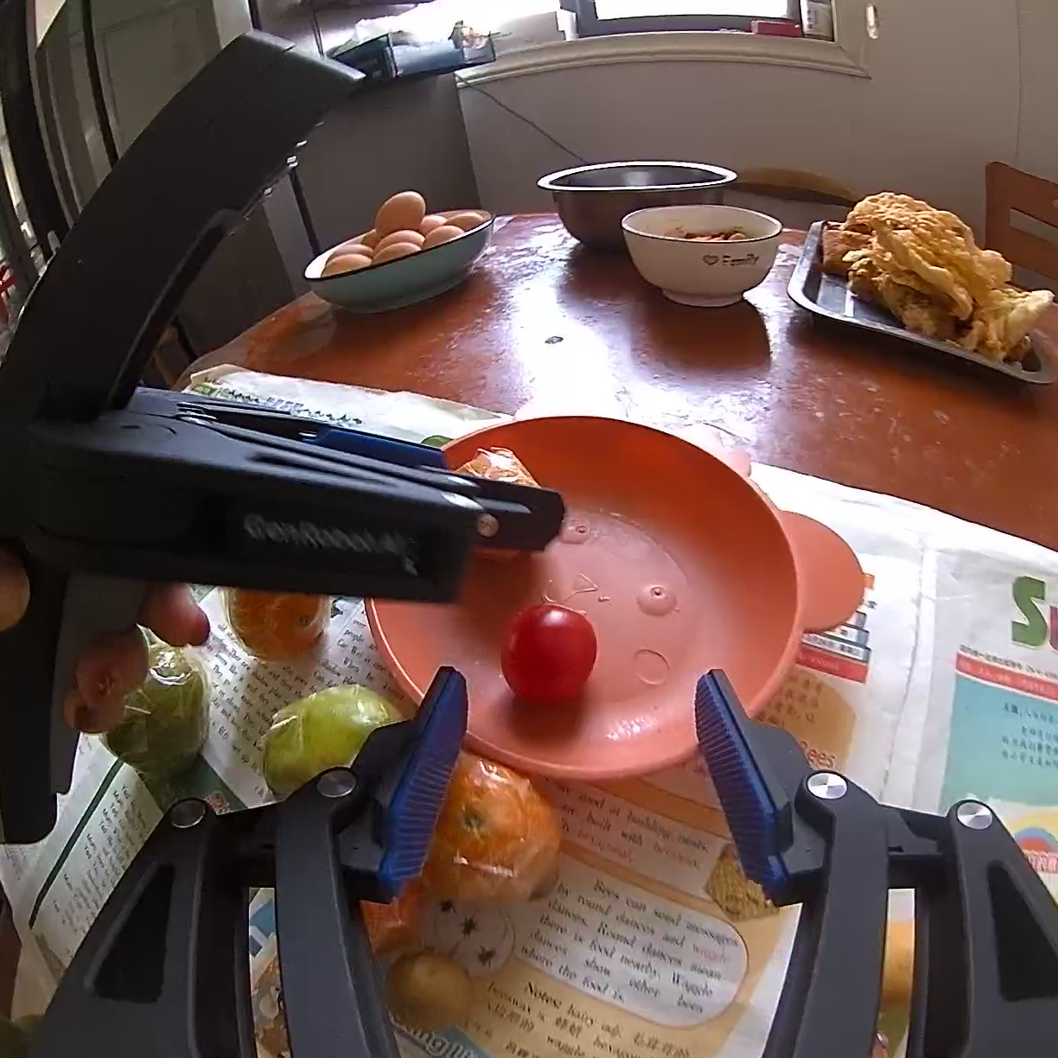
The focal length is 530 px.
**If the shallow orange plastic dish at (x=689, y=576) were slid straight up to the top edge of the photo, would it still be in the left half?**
No

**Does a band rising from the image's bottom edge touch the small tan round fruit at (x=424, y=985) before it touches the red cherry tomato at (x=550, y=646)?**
Yes

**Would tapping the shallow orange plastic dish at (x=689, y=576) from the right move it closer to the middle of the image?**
Yes

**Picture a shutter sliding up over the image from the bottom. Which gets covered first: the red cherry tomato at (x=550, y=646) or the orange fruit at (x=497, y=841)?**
The orange fruit

